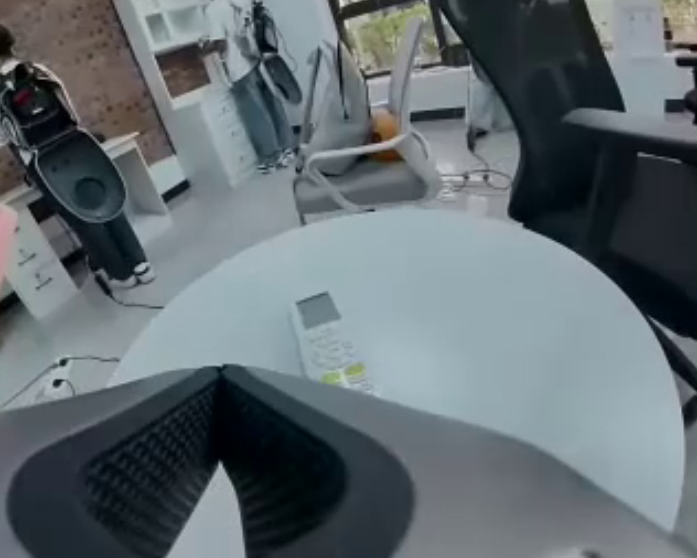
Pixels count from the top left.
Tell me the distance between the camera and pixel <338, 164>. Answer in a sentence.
Looking through the camera, pixel <338, 164> is about 1.1 m away.
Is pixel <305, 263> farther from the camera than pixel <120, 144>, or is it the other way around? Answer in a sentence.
Measured from the camera, the farther of pixel <305, 263> and pixel <120, 144> is pixel <120, 144>.
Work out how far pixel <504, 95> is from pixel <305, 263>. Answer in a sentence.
Measured in 3D, the distance from pixel <504, 95> to pixel <305, 263> is 0.6 m.
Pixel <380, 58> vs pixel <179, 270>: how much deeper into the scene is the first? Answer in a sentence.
Pixel <380, 58> sits deeper in the scene than pixel <179, 270>, by 1.1 m.
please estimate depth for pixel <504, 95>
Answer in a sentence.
The depth of pixel <504, 95> is 0.7 m.
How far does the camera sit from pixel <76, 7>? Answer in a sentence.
The distance from the camera to pixel <76, 7> comes out to 1.3 m.
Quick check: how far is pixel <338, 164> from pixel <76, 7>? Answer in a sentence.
The distance of pixel <338, 164> from pixel <76, 7> is about 2.5 m.
